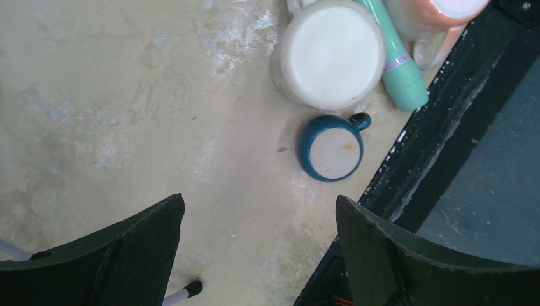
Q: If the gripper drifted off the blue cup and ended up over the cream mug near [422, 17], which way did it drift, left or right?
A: Right.
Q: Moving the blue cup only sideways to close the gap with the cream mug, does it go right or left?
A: Right.
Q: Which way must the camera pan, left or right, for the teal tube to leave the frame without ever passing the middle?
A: Left.
